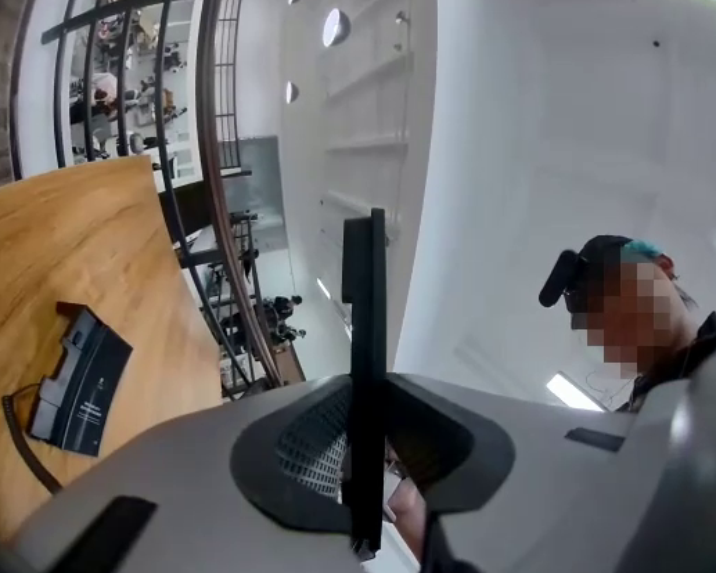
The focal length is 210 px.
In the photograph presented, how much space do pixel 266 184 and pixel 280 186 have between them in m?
0.409

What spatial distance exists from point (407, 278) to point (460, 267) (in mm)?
667

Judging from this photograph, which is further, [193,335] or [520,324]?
[520,324]

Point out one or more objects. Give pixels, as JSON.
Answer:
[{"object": "handset", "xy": [363, 332]}]

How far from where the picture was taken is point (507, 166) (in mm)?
1450

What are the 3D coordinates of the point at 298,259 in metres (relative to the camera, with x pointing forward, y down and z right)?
(6.787, -0.884, -1.982)

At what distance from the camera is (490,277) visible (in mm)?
2058

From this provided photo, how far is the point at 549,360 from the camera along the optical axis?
1.685m

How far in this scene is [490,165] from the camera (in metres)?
1.335

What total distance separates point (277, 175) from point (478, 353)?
6402 mm

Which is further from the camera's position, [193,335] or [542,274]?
[542,274]

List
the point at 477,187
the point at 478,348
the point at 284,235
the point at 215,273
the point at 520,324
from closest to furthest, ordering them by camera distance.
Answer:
the point at 477,187, the point at 520,324, the point at 478,348, the point at 215,273, the point at 284,235

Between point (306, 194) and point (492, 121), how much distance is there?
5.501 meters

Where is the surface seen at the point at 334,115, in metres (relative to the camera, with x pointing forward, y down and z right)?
(4.089, -4.077, -0.609)

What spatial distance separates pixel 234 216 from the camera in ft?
17.312

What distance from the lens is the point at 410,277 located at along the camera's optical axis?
144.3 centimetres

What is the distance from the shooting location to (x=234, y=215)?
531.6cm

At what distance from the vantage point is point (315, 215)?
6214 mm
